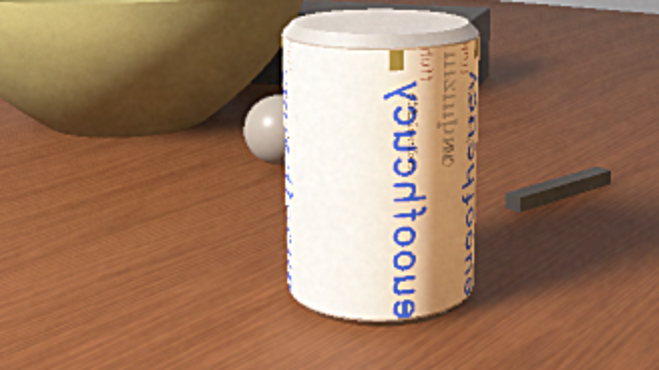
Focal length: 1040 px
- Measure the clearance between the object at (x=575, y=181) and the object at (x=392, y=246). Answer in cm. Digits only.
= 8.5
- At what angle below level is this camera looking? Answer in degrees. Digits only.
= 17
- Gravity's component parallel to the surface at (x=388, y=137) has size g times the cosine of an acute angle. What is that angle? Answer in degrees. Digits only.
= 0
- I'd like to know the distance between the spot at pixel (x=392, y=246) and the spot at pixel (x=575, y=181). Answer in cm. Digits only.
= 19.3
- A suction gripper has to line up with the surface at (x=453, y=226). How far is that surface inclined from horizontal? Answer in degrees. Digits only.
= 90
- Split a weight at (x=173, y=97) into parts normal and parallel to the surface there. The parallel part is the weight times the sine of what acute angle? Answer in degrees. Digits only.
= 45
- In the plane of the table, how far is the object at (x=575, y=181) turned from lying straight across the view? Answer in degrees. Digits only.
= 38
